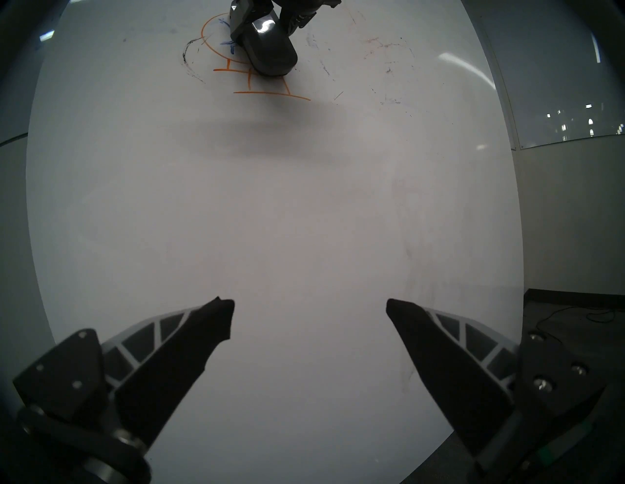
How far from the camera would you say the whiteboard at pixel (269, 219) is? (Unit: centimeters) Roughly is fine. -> 28 cm.
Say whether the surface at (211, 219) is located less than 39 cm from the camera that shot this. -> Yes.
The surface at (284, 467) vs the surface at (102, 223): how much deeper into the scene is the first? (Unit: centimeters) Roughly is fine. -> 7 cm.
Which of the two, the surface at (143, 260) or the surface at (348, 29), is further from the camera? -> The surface at (348, 29).
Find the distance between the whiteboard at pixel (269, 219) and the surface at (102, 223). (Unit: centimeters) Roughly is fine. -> 17 cm.
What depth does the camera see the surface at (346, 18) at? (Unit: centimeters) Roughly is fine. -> 36 cm.
